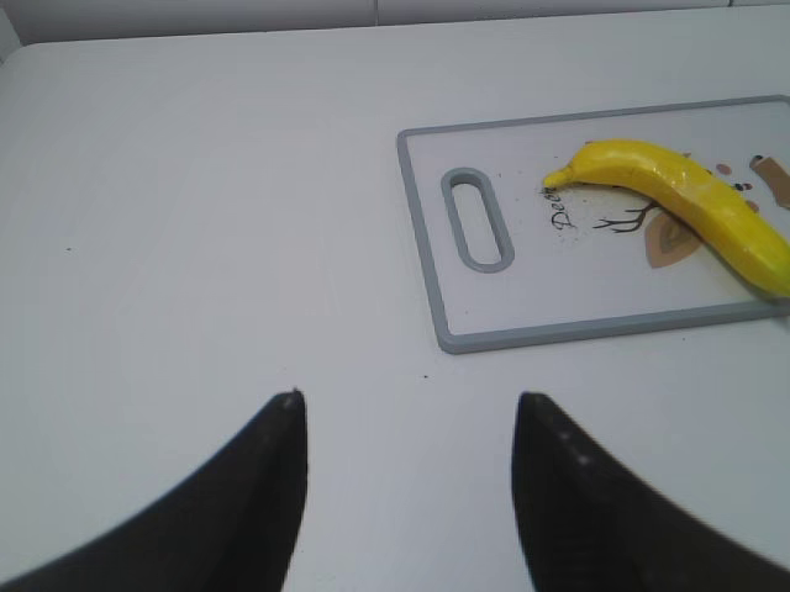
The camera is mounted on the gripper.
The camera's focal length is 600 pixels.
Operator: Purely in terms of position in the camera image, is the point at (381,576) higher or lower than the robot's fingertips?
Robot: The point at (381,576) is lower in the camera image.
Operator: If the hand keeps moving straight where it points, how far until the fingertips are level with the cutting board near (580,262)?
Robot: Roughly 31.1cm ahead of the tips.
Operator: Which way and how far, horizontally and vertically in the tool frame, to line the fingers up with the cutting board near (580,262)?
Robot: The gripper should go 12.7cm to the right and 6.8cm down.
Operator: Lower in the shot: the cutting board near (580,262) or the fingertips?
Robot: The fingertips are lower in the shot.
